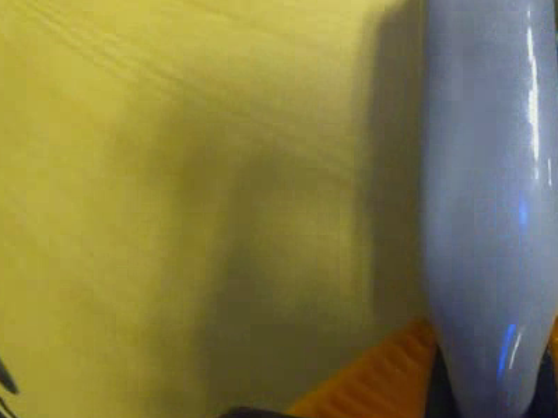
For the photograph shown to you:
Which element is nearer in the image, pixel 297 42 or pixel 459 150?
pixel 459 150

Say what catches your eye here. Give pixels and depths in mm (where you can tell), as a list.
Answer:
- small grey plastic broom [491,126]: 97 mm
- yellow wood-grain counter [161,98]

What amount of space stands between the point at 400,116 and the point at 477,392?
107 millimetres

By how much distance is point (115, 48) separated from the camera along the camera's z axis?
8.65 inches

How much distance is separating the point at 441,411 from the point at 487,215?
57mm

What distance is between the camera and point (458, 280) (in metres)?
0.100

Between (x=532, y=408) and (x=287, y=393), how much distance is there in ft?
0.373

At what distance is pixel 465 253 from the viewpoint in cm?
9.8

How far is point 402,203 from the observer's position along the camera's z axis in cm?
15.4

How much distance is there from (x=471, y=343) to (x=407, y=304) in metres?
0.058

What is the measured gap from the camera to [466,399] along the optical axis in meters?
0.102

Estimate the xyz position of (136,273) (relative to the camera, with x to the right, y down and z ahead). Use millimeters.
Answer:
(-75, 38, 218)

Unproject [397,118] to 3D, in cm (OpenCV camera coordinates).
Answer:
(4.2, -3.7, 15.2)

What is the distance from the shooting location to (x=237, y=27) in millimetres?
182

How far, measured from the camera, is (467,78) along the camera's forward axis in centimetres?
9.9

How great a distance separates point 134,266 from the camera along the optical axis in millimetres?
218
